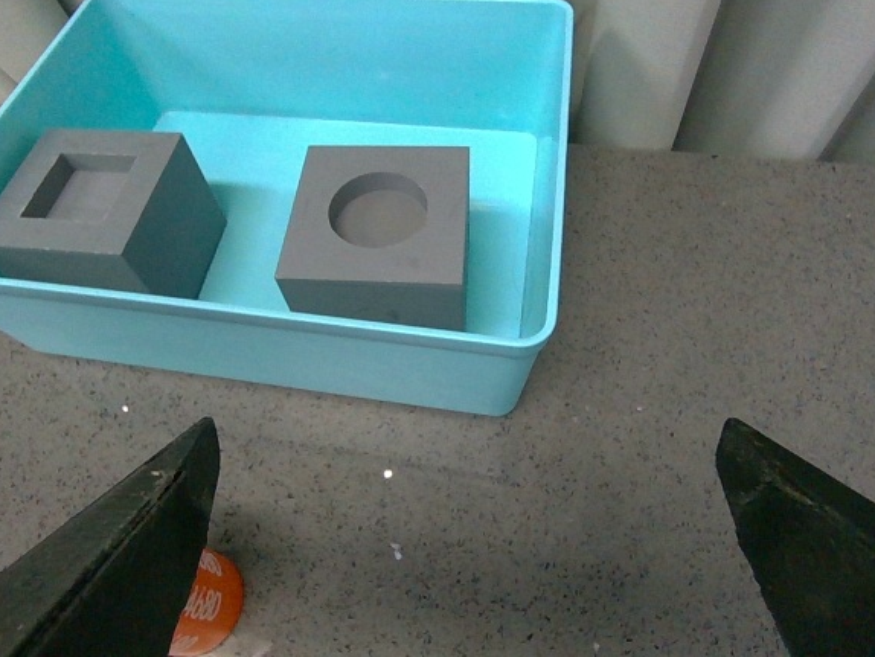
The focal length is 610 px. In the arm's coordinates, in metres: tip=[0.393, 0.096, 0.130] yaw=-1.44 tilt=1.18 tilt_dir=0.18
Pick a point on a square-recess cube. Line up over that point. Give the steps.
Square-recess cube: pixel (116, 211)
Where the gripper would land: (473, 639)
Offset right in the picture ≈ -0.177 m
Offset up in the picture ≈ 0.186 m
Picture right, in the arm's axes = (cos(yaw), sin(yaw)) = (cos(-1.44), sin(-1.44)) = (0.130, -0.991)
Picture up, in the arm's axes = (-sin(yaw), cos(yaw)) = (0.991, 0.130)
Move = offset right · picture right + offset up · picture up = -0.177 · (0.130, -0.991) + 0.186 · (0.991, 0.130) = (0.161, 0.200) m
Goal = tip + move = (0.393, 0.096) + (0.161, 0.200) = (0.554, 0.296) m
Distance to move = √(0.161² + 0.200²) = 0.257 m
Lined up already (within 0.02 m)? 0.257 ≥ 0.02, so no
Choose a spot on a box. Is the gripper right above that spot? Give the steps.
Box: pixel (261, 76)
Where the gripper would land: (473, 639)
Offset right in the picture ≈ -0.134 m
Offset up in the picture ≈ 0.351 m
Picture right, in the arm's axes = (cos(yaw), sin(yaw)) = (cos(-1.44), sin(-1.44)) = (0.130, -0.991)
Picture up, in the arm's axes = (-sin(yaw), cos(yaw)) = (0.991, 0.130)
Move = offset right · picture right + offset up · picture up = -0.134 · (0.130, -0.991) + 0.351 · (0.991, 0.130) = (0.330, 0.178) m
Goal = tip + move = (0.393, 0.096) + (0.330, 0.178) = (0.723, 0.274) m
Distance to move = √(0.330² + 0.178²) = 0.375 m
Lined up (within 0.02 m)? 0.375 ≥ 0.02, so no
